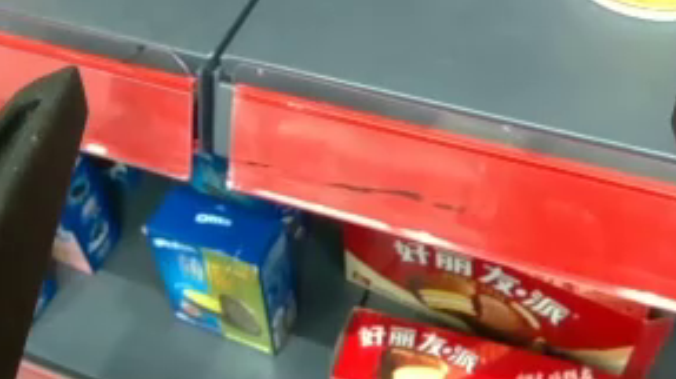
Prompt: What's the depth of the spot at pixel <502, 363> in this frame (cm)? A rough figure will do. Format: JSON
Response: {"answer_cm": 56}

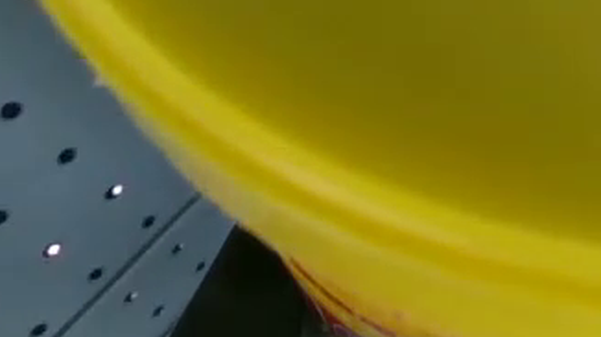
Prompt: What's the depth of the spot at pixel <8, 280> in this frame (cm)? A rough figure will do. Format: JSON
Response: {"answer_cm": 28}

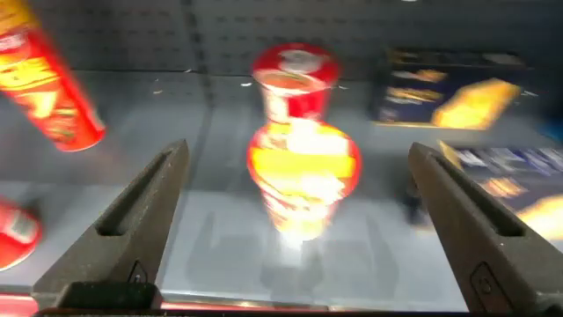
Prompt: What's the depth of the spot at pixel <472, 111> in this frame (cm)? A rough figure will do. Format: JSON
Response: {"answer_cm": 44}

